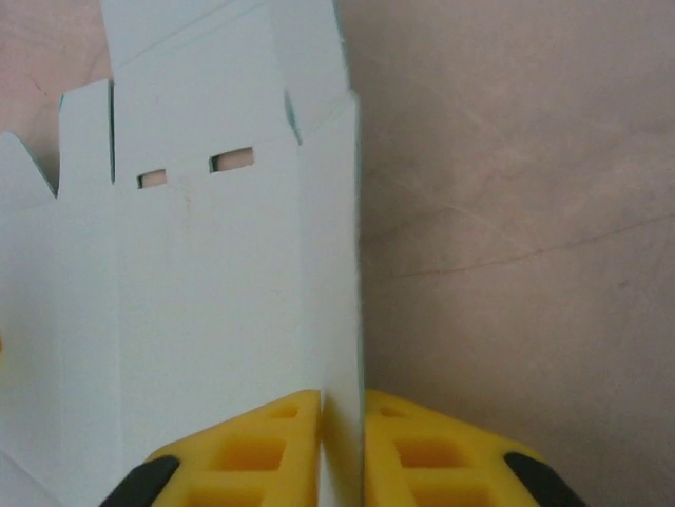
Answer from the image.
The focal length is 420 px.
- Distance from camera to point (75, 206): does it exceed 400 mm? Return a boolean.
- False
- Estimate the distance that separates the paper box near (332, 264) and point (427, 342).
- Approximately 29 mm
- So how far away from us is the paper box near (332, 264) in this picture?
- Approximately 102 mm
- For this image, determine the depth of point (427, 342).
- Approximately 96 mm
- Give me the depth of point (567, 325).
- Approximately 80 mm
